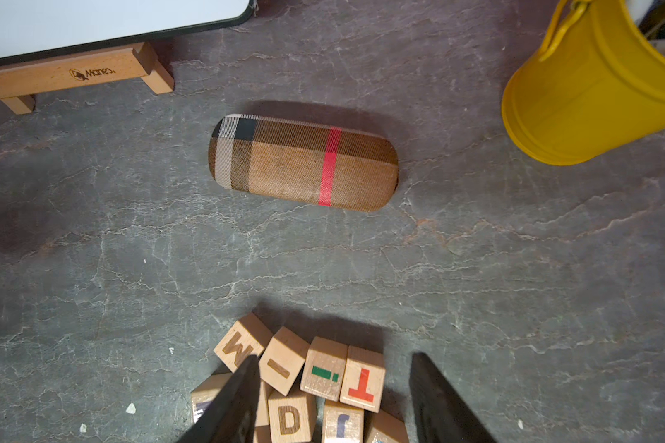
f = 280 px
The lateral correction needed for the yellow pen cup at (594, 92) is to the right.
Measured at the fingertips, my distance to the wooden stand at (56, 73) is 0.31 meters.
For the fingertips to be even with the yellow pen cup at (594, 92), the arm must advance 0.11 meters.
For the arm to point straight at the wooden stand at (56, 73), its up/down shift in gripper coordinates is 0.08 meters up.
